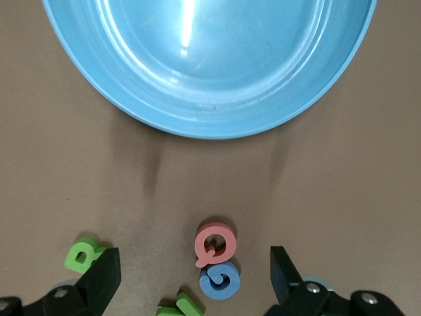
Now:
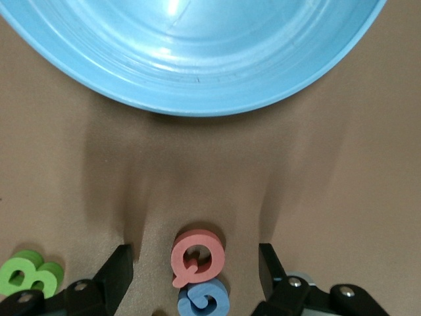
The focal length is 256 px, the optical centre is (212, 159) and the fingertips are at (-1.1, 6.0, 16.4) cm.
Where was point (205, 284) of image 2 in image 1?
[221, 265]
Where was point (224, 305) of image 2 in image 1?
[236, 282]
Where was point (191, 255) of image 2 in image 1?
[210, 243]
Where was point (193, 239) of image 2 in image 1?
[212, 230]
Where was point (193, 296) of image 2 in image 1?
[211, 274]
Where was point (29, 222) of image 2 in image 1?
[88, 216]
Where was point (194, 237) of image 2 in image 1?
[212, 228]
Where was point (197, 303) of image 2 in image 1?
[214, 280]
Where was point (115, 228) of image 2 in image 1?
[151, 221]
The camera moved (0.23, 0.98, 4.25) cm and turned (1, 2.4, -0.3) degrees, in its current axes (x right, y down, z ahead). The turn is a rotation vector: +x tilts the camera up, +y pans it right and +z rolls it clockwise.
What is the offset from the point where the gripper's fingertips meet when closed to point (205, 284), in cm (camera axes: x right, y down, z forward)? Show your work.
Same point in image 1: (221, 265)
Lens distortion: small
Corrected for the turn = (221, 265) rotated by (-1, -2.4, 0.3) degrees = (210, 270)
Disparity in y = 270 - 284 = -14 px
Pixels from centre = 270 - 159 = 111 px
Depth = (focal length · move down - pixels from centre · move ahead) / disparity = (256 · 0.98 - 111 · 4.25) / (-14) = (250.88 - 471.75) / (-14) = -220.87 / (-14) = 15.8 cm
Right of the camera = (x - centre x) · depth / focal length = (205 - 212) · 15.8 / 256 = -0.4 cm
Down from the camera = (y - centre y) · depth / focal length = (284 - 159) · 15.8 / 256 = 7.7 cm
From the fingertips = (right, down, depth) - fingertips = (-0.4, 7.7, 15.8) - (-1.1, 6.0, 16.4) = (0.7, 1.7, -0.6) cm
Between the fingers? maybe
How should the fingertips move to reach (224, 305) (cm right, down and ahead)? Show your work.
Same point in image 1: (236, 282)
Lens distortion: small
Corrected for the turn = (236, 282) rotated by (-1, -2.4, 0.3) degrees = (225, 287)
Disparity in y = 287 - 305 = -18 px
Pixels from centre = 287 - 159 = 128 px
Depth = (focal length · move down - pixels from centre · move ahead) / disparity = (256 · 0.98 - 128 · 4.25) / (-18) = (250.88 - 544) / (-18) = -293.12 / (-18) = 16.3 cm
Right of the camera ≈ 0.8 cm
Down from the camera ≈ 9.5 cm
From the fingertips = (right, down, depth) - fingertips = (0.8, 9.5, 16.3) - (-1.1, 6.0, 16.4) = (1.9, 3.5, -0.1) cm
Between the fingers? no
